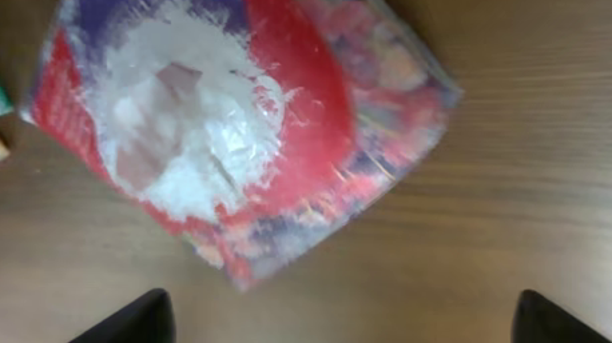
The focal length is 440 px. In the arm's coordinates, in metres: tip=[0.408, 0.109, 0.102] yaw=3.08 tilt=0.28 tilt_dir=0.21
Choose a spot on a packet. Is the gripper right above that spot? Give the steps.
Packet: pixel (242, 91)
Where the gripper would land: (382, 187)
Gap right in the image ~ -0.044 m
Gap up in the image ~ 0.029 m
Image right, in the arm's axes = (cos(yaw), sin(yaw)) = (cos(3.08), sin(3.08)) = (-0.998, 0.062)
Image up, in the arm's axes = (-sin(yaw), cos(yaw)) = (-0.062, -0.998)
Move = gap right * image right + gap up * image up = -0.044 * (-0.998, 0.062) + 0.029 * (-0.062, -0.998) = (0.042, -0.032) m
Goal = tip + move = (0.408, 0.109) + (0.042, -0.032) = (0.450, 0.077) m
Distance to move = sqrt(0.042**2 + (-0.032)**2) = 0.053 m
Lined up (within 0.02 m)? 0.053 >= 0.02, so no
